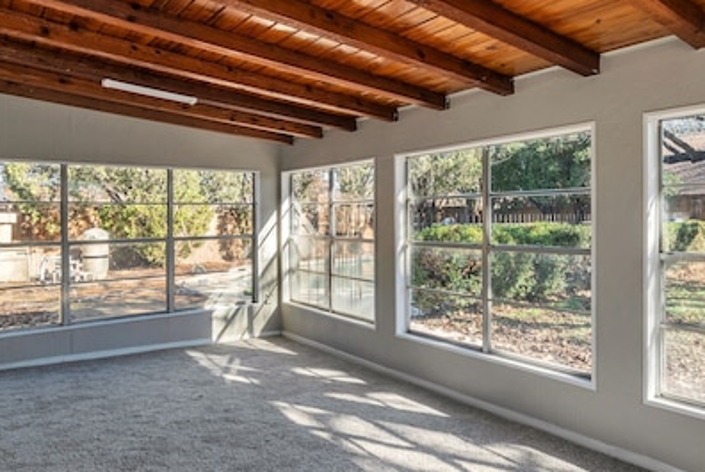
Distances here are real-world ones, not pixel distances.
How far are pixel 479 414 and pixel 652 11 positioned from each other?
313 centimetres

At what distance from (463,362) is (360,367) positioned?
150 centimetres

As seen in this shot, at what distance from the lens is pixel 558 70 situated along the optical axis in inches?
144

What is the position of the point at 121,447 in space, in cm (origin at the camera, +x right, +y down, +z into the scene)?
(-152, 142, 394)

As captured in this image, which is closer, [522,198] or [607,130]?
[607,130]

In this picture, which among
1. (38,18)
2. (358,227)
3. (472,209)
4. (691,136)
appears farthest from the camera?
(358,227)

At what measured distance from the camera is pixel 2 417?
15.1 ft

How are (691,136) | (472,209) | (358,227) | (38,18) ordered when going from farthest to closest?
1. (358,227)
2. (472,209)
3. (38,18)
4. (691,136)

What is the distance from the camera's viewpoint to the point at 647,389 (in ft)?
10.4

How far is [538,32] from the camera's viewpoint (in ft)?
9.89

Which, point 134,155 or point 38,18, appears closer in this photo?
point 38,18

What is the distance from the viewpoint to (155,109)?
6208 mm

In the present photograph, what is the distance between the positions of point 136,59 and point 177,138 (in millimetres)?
2646

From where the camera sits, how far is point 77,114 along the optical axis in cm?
617

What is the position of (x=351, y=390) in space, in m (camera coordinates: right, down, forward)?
(0.02, 1.40, 4.99)

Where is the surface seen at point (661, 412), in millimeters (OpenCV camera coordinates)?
(1876, 1069, 3112)

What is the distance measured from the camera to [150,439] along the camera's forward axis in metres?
4.07

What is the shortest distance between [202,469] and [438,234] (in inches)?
105

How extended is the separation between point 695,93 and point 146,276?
5948 mm

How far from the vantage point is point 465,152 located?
4617 mm

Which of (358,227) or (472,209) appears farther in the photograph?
(358,227)

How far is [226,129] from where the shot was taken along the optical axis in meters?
6.79

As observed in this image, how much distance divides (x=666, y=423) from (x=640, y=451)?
286mm
